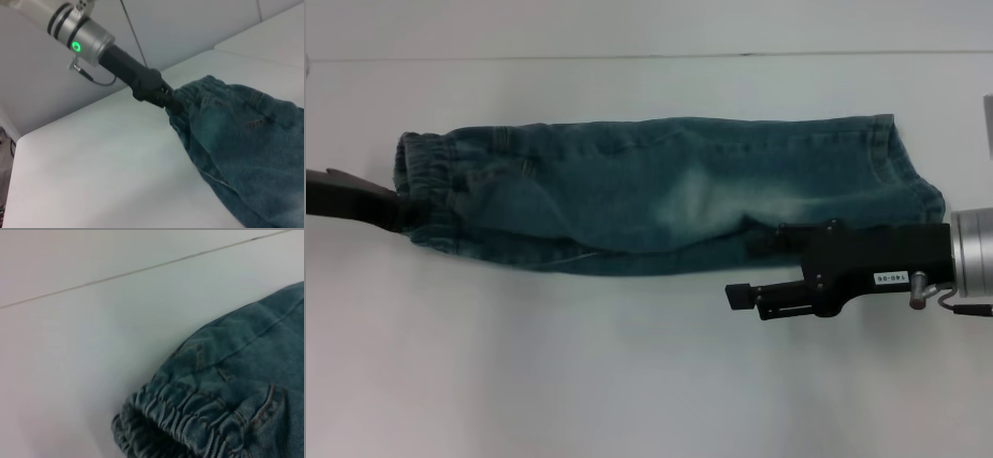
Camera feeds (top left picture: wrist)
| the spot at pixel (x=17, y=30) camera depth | 27 in |
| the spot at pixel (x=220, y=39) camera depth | 34 in |
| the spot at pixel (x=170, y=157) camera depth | 18 in |
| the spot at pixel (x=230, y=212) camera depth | 12 in |
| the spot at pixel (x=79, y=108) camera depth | 32 in |
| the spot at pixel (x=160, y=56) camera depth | 32 in |
